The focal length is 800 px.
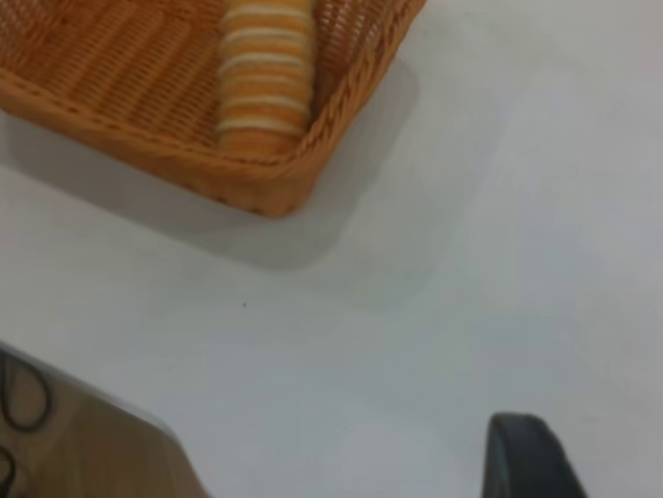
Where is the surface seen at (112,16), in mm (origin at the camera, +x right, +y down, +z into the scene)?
(-160, -170, 590)

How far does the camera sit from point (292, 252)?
0.499 meters

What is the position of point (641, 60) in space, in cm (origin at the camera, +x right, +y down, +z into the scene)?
(22.0, -13.4, 59.3)

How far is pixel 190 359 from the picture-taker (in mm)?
459

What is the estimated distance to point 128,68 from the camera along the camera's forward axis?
56.4 centimetres

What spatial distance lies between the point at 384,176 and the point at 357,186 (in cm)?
2.0

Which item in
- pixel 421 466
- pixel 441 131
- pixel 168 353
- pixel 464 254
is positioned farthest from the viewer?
pixel 441 131

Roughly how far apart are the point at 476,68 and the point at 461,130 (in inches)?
2.34

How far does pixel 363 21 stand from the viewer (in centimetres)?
54.0

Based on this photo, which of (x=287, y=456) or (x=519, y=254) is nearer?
(x=287, y=456)

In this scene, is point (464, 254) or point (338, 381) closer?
point (338, 381)

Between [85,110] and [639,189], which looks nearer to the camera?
[85,110]

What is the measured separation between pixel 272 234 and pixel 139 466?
0.870 metres

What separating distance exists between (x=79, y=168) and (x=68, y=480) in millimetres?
867

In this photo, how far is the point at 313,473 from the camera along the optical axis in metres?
0.427

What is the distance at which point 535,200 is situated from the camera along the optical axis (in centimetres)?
52.5

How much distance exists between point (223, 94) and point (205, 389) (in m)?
0.184

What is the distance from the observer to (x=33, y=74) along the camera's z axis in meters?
0.559

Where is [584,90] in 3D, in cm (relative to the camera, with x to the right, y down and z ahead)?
(17.5, -11.0, 57.6)

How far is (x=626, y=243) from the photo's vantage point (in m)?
0.509

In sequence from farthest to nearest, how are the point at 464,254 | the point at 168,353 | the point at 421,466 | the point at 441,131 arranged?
1. the point at 441,131
2. the point at 464,254
3. the point at 168,353
4. the point at 421,466

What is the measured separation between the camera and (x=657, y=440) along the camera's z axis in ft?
1.452

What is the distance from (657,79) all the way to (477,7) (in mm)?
139
